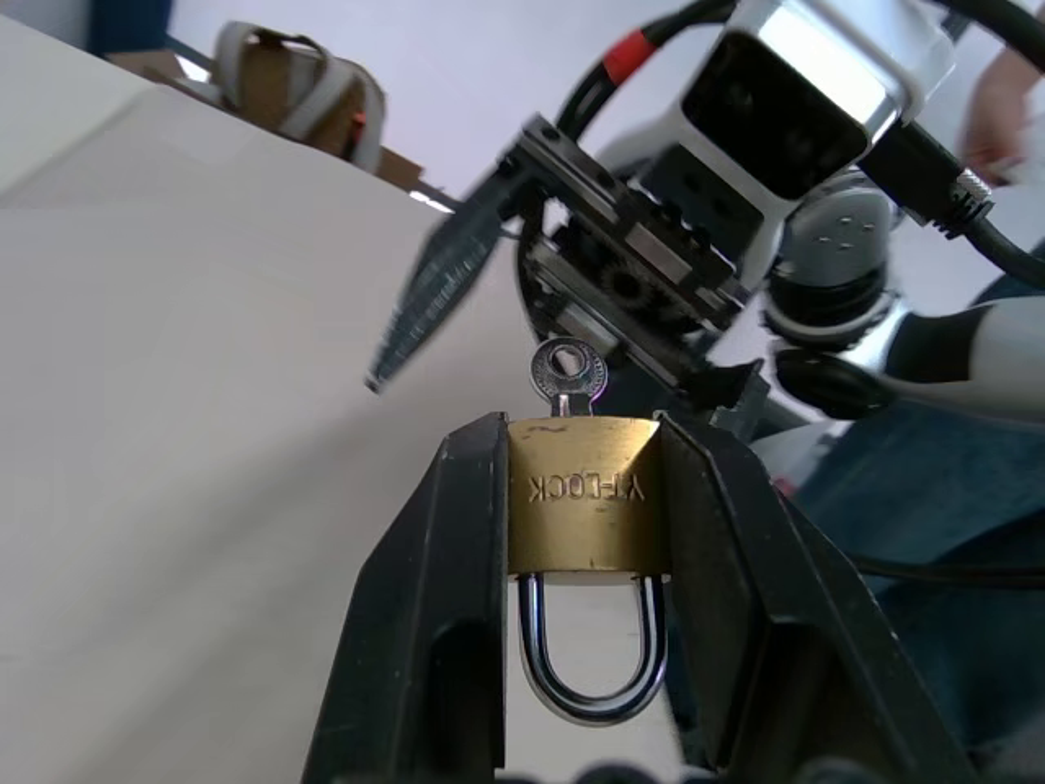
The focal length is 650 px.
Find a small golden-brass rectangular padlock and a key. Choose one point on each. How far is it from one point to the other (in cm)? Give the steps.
Small golden-brass rectangular padlock: at (585, 507), depth ≈ 8.9 cm
Key: at (567, 368), depth ≈ 10.7 cm
Offset in the image plane ≈ 2.0 cm
Depth offset = 10.7 - 8.9 = 1.8 cm
Distance = sqrt(offset in the image plane^2 + depth offset^2) = sqrt(2.0^2 + 1.8^2) = 2.7 cm
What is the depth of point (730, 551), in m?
0.07
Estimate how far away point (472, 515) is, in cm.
7.1
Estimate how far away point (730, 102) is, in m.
0.14
